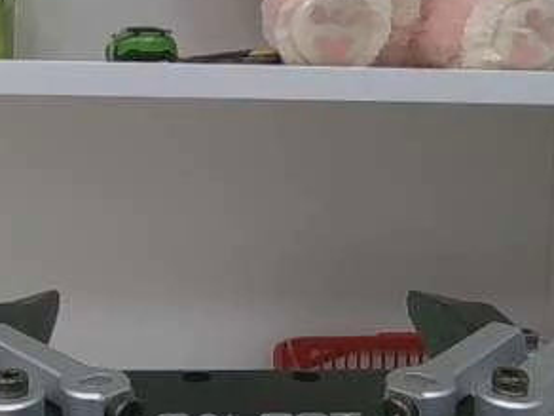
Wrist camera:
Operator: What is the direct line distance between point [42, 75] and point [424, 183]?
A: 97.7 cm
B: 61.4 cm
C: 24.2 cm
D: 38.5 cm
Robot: D
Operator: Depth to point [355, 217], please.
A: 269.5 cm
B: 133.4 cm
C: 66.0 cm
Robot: C
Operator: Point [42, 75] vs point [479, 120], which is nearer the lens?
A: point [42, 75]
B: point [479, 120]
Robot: A
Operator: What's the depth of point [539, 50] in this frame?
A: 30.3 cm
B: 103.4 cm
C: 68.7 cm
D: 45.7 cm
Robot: D
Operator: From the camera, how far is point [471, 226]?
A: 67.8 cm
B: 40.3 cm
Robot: A
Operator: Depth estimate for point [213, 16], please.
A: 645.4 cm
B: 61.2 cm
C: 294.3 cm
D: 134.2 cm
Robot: B
